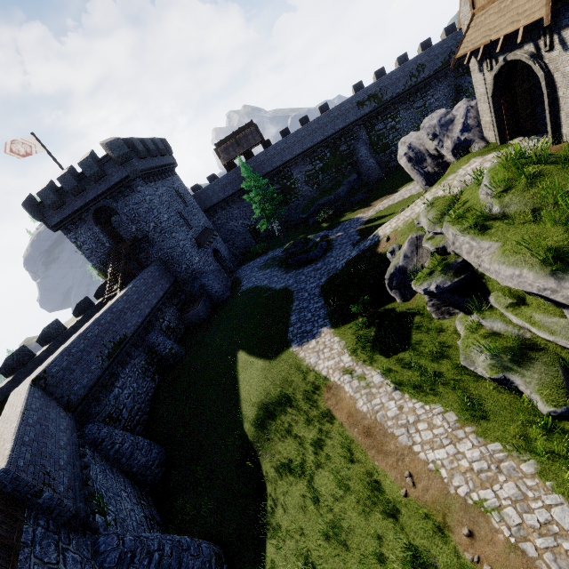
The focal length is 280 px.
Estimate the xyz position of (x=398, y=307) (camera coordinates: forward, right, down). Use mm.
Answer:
(14914, 5989, 1188)

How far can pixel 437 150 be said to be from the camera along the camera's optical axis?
18.4 m

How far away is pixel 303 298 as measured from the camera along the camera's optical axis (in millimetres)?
20938

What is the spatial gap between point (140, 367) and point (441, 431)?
19792mm

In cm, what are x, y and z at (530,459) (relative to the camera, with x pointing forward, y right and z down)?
(754, 652, 463)

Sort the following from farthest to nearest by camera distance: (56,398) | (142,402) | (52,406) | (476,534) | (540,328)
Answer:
(142,402) > (56,398) > (52,406) > (540,328) > (476,534)

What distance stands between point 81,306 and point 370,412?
23606mm

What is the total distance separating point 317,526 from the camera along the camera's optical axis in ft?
33.6

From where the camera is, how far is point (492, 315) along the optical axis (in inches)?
406

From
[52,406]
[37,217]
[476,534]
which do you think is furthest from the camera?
[37,217]

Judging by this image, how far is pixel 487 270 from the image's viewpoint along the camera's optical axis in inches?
351

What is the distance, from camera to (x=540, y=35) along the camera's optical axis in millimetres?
10891

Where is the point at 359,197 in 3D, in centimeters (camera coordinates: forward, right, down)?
(3369, 890, -1026)

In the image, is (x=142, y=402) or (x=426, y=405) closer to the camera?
(x=426, y=405)

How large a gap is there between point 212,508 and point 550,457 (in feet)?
43.7

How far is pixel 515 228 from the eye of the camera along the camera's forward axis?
8.32 metres

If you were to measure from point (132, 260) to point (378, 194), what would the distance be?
27.5m

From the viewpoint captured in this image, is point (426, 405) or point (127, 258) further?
point (127, 258)

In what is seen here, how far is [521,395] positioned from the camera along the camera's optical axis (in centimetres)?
884

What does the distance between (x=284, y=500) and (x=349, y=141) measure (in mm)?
38014

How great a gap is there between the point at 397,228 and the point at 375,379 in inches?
367

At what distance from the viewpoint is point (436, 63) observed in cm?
3269

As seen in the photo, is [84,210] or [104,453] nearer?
[104,453]
